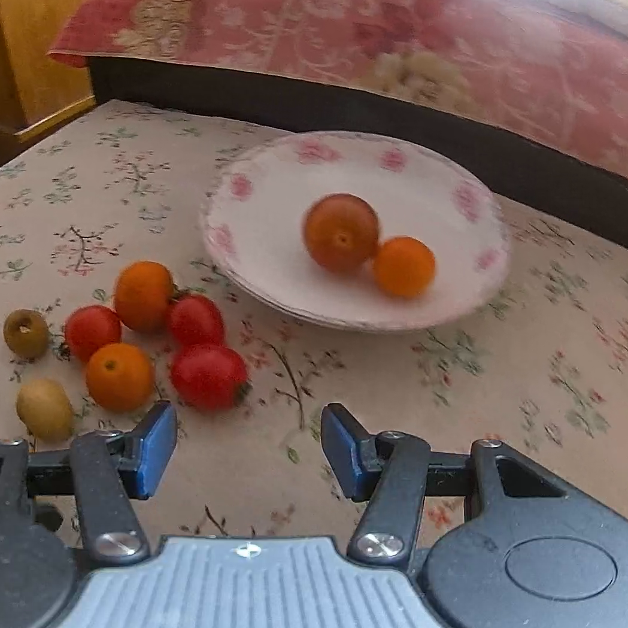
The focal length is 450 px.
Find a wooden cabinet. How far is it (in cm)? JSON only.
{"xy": [29, 1], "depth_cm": 60.0}
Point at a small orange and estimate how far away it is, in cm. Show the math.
Pixel: (404, 266)
Endpoints: (404, 236), (404, 300)
Apparent size = 300 - 236 = 64 px
Actual size ≈ 3.3 cm
Distance from the camera = focal length * actual size / apparent size = 450 * 3.3 / 64 = 23.2 cm
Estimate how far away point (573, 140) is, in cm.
24.0
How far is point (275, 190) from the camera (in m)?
0.295
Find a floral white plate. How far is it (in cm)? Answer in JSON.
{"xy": [262, 205], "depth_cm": 28.7}
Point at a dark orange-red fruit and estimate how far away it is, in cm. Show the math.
Pixel: (341, 231)
Endpoints: (308, 211), (374, 255)
Apparent size = sqrt((374 - 308)^2 + (255 - 211)^2) = 79 px
Actual size ≈ 4.2 cm
Distance from the camera = focal length * actual size / apparent size = 450 * 4.2 / 79 = 23.9 cm
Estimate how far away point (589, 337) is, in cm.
21.0
